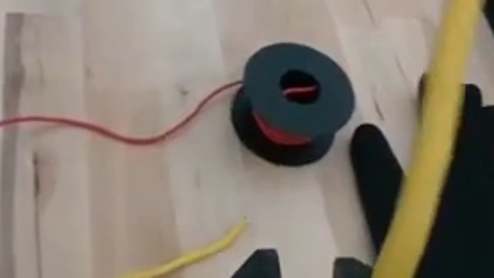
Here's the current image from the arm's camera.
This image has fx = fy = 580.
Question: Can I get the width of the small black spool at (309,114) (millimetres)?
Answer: Maybe 60 millimetres.

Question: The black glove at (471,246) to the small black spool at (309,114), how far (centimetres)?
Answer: About 12.1 centimetres apart.

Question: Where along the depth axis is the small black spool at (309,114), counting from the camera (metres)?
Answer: It's roughly 0.326 metres from the lens.

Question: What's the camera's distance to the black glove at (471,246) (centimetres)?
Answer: It's 33.3 centimetres away.

